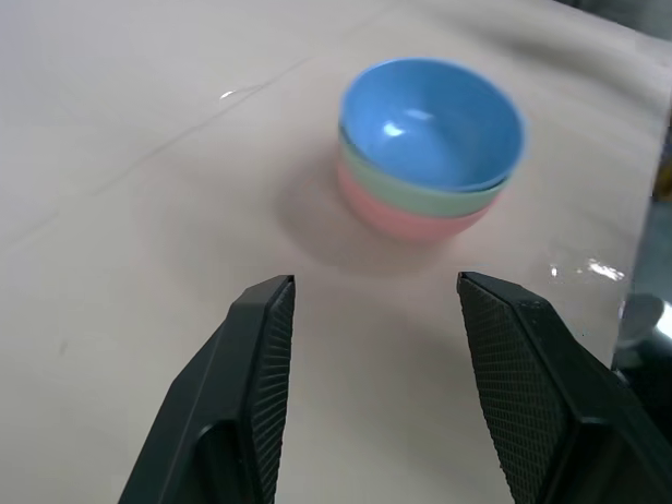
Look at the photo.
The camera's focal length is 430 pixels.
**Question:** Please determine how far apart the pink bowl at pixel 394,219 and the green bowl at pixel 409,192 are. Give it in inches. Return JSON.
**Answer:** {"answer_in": 1.0}

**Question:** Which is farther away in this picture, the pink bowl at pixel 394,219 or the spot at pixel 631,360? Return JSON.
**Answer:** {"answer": "spot at pixel 631,360"}

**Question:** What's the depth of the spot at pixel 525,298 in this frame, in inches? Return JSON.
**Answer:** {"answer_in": 3.0}

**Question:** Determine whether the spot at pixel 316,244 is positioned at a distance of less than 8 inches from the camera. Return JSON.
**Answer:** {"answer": false}

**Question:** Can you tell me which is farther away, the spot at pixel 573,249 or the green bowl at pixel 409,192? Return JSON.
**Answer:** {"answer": "spot at pixel 573,249"}

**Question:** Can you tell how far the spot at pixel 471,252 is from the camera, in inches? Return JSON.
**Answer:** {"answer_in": 13.3}

